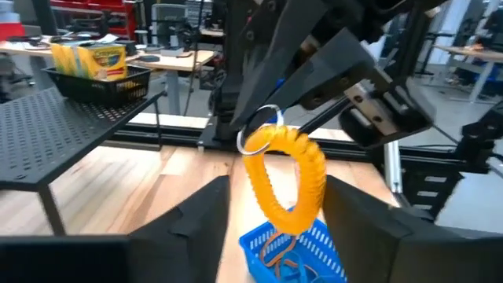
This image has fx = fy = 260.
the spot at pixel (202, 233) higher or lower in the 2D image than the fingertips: Lower
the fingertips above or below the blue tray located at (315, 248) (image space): Above
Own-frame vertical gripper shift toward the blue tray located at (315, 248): Down
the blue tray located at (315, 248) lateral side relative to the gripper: Right
